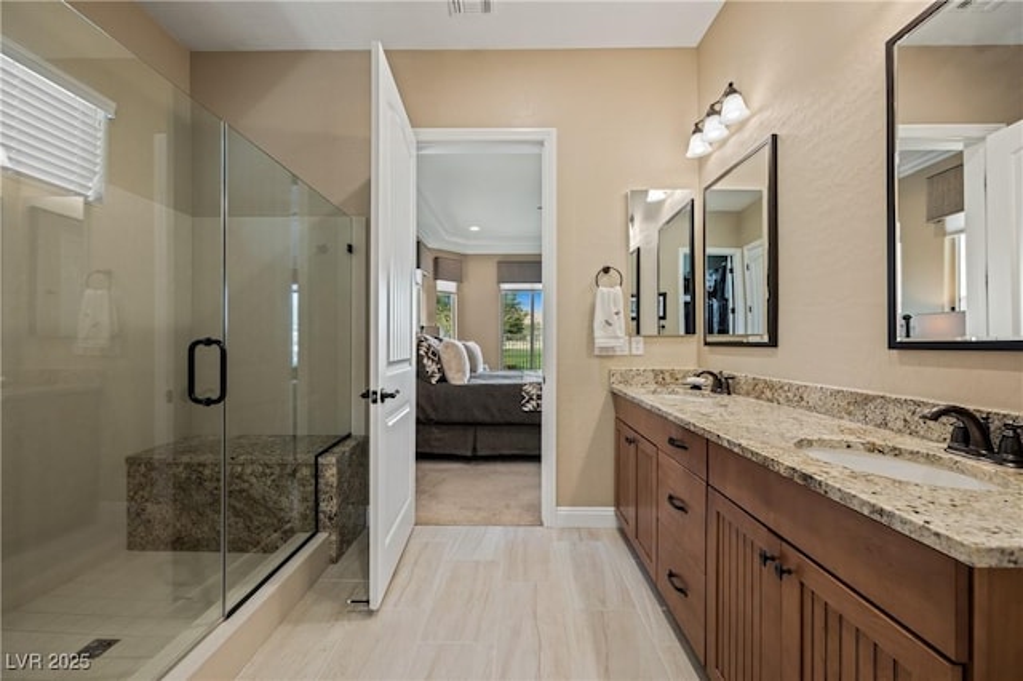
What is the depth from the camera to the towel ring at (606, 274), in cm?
266.8
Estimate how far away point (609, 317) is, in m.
2.59
